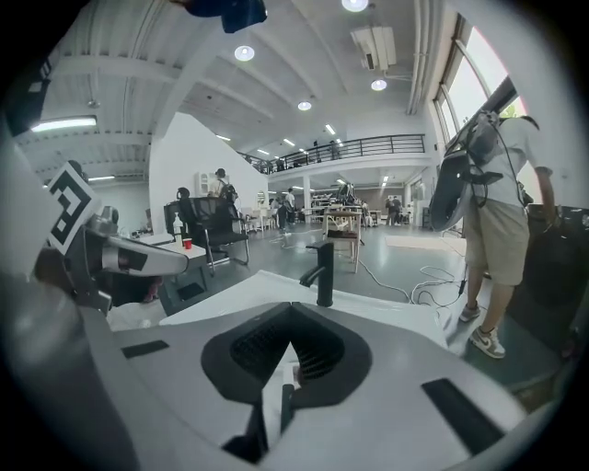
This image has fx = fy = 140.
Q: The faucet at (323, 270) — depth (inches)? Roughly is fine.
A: 13 inches
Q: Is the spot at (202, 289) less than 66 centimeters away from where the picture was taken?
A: Nope
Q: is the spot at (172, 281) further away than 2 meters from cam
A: Nope
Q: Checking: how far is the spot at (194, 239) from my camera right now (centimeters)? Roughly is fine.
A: 174 centimeters
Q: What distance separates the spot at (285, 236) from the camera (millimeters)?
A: 3775 millimeters
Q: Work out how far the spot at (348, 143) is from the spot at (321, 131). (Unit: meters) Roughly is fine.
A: 1.74 meters
